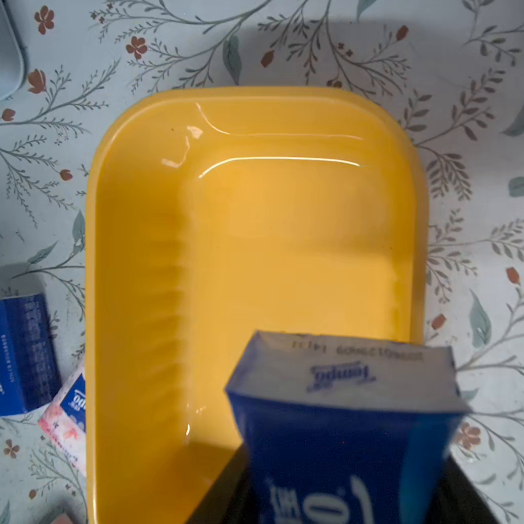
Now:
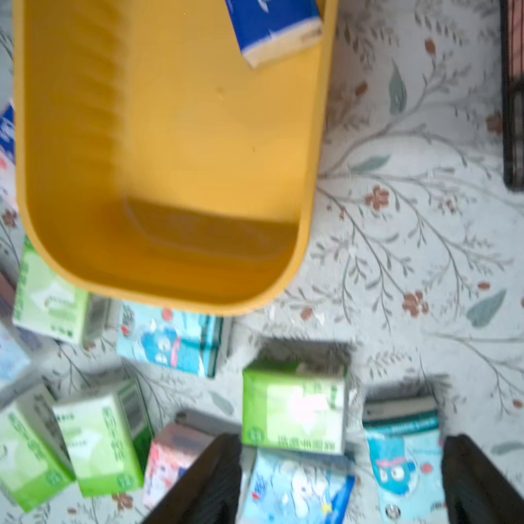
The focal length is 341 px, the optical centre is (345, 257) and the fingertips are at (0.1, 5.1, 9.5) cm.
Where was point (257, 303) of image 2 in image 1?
out of view
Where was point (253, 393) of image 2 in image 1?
out of view
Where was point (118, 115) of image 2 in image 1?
[182, 363]
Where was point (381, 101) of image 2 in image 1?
[463, 332]
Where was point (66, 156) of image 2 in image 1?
[132, 445]
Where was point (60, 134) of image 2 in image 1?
[131, 423]
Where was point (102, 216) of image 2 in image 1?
[165, 477]
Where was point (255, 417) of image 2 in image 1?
out of view
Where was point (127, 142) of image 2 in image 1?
[191, 386]
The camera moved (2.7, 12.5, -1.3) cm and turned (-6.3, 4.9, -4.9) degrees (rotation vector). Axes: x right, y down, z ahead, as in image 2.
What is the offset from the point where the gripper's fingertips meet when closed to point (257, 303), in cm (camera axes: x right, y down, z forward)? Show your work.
Match in image 1: out of view, so can't triangulate
Depth ≈ 19.0 cm
Right of the camera ≈ -4.9 cm
Down from the camera ≈ 2.4 cm
From the fingertips = (right, down, depth) - fingertips = (-4.9, 2.4, 19.0) - (0.1, 5.1, 9.5) = (-5.0, -2.7, 9.5) cm
Would the fingertips close on that exact spot? no
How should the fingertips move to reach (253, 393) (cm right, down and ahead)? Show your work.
Match in image 1: out of view, so can't triangulate
Depth ≈ 23.9 cm
Right of the camera ≈ -6.5 cm
Down from the camera ≈ 8.8 cm
From the fingertips = (right, down, depth) - fingertips = (-6.5, 8.8, 23.9) - (0.1, 5.1, 9.5) = (-6.6, 3.7, 14.4) cm
Would the fingertips close on that exact spot? no
